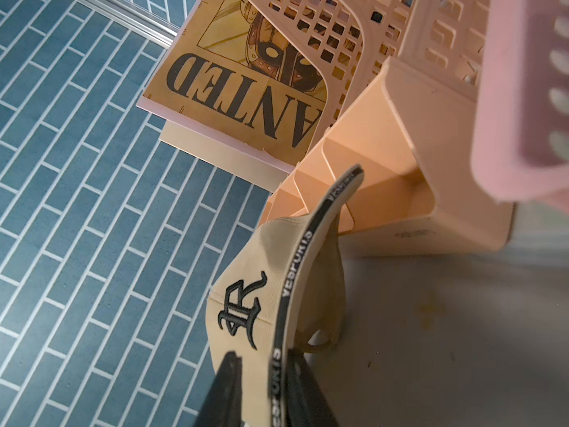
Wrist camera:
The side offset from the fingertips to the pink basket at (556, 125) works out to 2.9 in to the right.
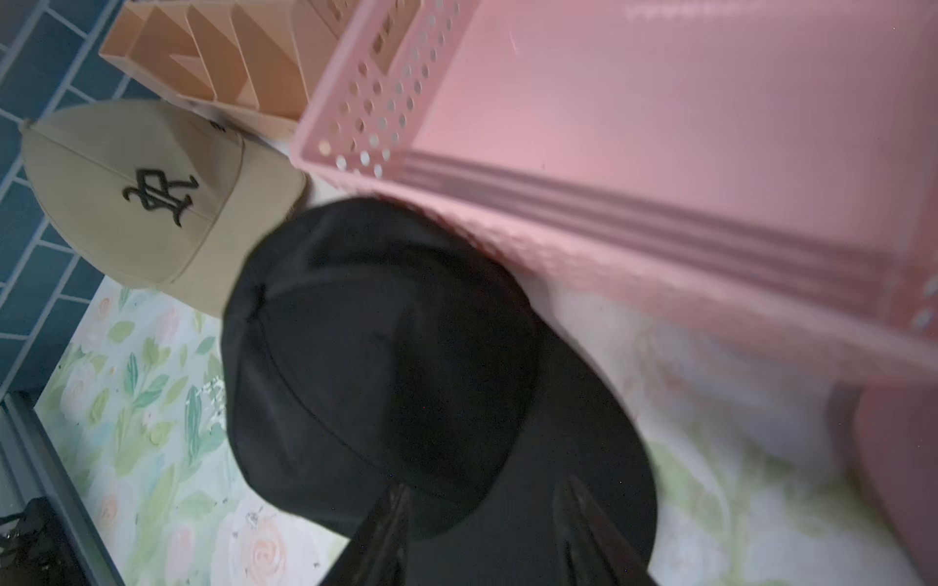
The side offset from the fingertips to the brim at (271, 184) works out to 8.0 in to the left.
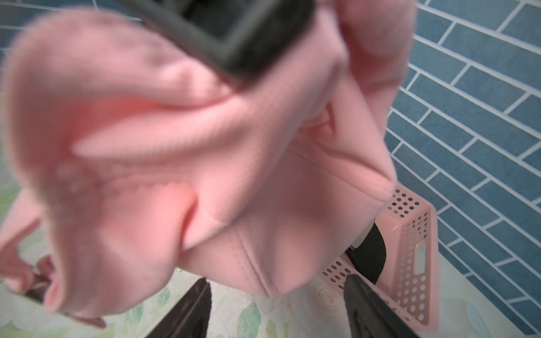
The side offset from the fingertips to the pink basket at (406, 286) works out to 9.0 in to the right.
